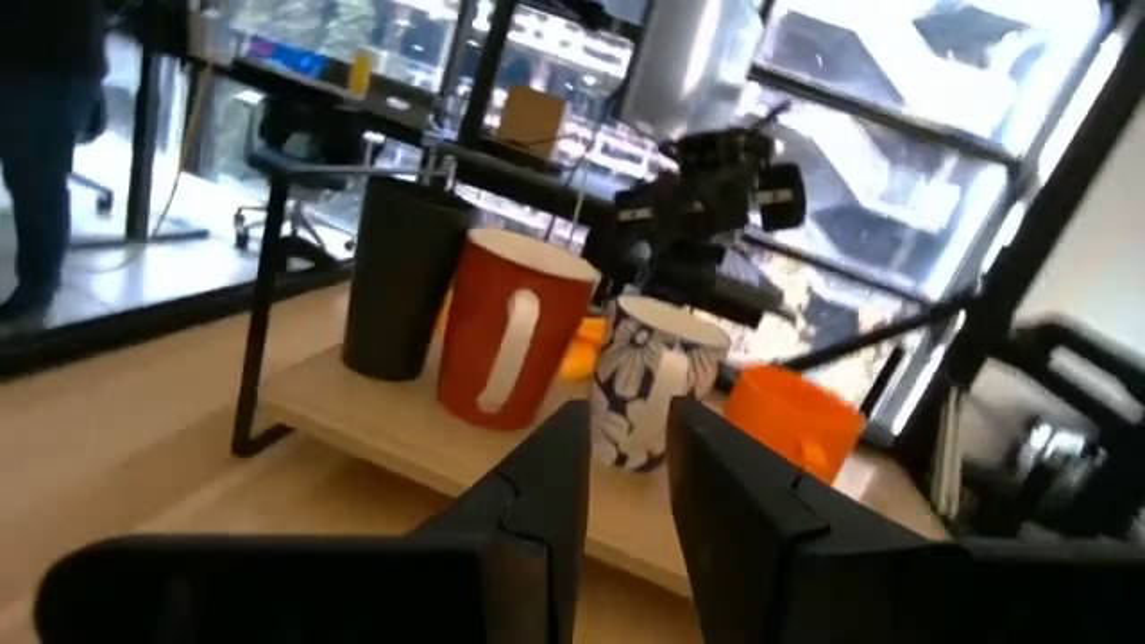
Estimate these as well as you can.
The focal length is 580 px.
Q: Scanning the photo from top to bottom, do you reach the orange cup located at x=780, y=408 after the matte black handleless tumbler?
A: yes
Q: Which side of the orange cup needs a block so the matte black handleless tumbler can't slide sideways into it, left or right, from the camera's view?
A: left
Q: If the orange cup got shoved away from the white handle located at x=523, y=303, would it move to the right from the camera's view?
A: yes
Q: To approach the blue-and-white flowered ceramic mug from the side away from the matte black handleless tumbler, do I come in from the left or right, in the camera view?
A: right
Q: If paint floods the photo upward from the bottom, does the matte black handleless tumbler stay clear of it longer than the blue-and-white flowered ceramic mug?
A: yes
